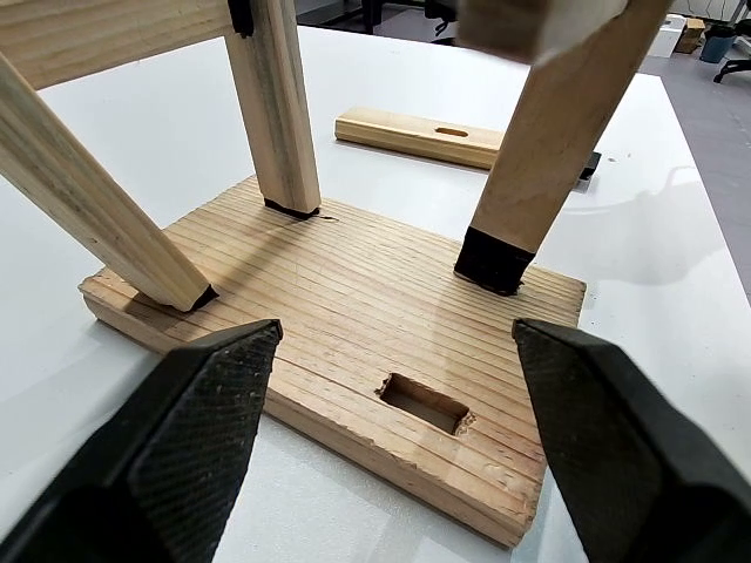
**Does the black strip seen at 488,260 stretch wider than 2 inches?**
no

